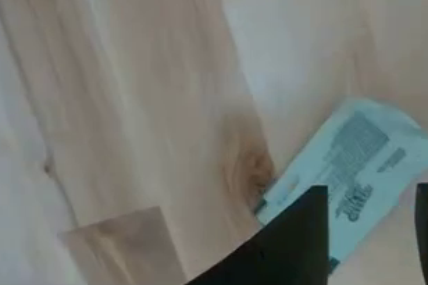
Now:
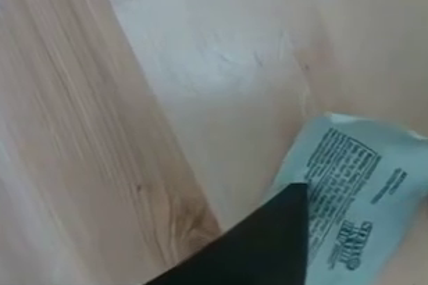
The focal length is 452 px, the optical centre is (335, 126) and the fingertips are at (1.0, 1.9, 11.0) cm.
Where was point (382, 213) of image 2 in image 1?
[382, 181]
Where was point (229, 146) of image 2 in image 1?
[288, 111]
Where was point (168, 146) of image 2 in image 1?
[247, 106]
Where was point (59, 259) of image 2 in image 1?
[150, 181]
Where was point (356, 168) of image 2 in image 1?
[369, 144]
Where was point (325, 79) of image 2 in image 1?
[367, 67]
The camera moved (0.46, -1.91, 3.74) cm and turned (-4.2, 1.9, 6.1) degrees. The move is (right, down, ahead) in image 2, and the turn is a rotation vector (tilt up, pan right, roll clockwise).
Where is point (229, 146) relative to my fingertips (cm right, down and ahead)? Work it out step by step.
Same point in image 1: (288, 111)
Lens distortion: small
Without the rotation = (288, 111) rotated by (4.2, -1.9, -6.1) degrees = (269, 84)
Disparity in y = 84 - 146 = -62 px
Pixels from centre = 84 - 126 = -42 px
Depth = (focal length * move down - pixels from centre * move ahead) / disparity = (452 * (-1.91) - (-42) * 3.74) / (-62) = (-863.32 - (-157.08)) / (-62) = -706.24 / (-62) = 11.4 cm
Right of the camera = (x - centre x) * depth / focal length = (229 - 335) * 11.4 / 452 = -2.7 cm
Down from the camera = (y - centre y) * depth / focal length = (146 - 126) * 11.4 / 452 = 0.5 cm
From the fingertips = (right, down, depth) - fingertips = (-2.7, 0.5, 11.4) - (1.0, 1.9, 11.0) = (-3.7, -1.4, 0.4) cm
Would closing now pinch that exact spot? maybe
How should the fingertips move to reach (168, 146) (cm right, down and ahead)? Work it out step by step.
Same point in image 1: (247, 106)
Lens distortion: small
Without the rotation = (247, 106) rotated by (4.2, -1.9, -6.1) degrees = (227, 83)
Disparity in y = 83 - 146 = -63 px
Pixels from centre = 83 - 126 = -43 px
Depth = (focal length * move down - pixels from centre * move ahead) / disparity = (452 * (-1.91) - (-43) * 3.74) / (-63) = (-863.32 - (-160.82)) / (-63) = -702.5 / (-63) = 11.2 cm
Right of the camera = (x - centre x) * depth / focal length = (168 - 335) * 11.2 / 452 = -4.1 cm
Down from the camera = (y - centre y) * depth / focal length = (146 - 126) * 11.2 / 452 = 0.5 cm
From the fingertips = (right, down, depth) - fingertips = (-4.1, 0.5, 11.2) - (1.0, 1.9, 11.0) = (-5.1, -1.4, 0.2) cm
Would closing now pinch that exact spot? no
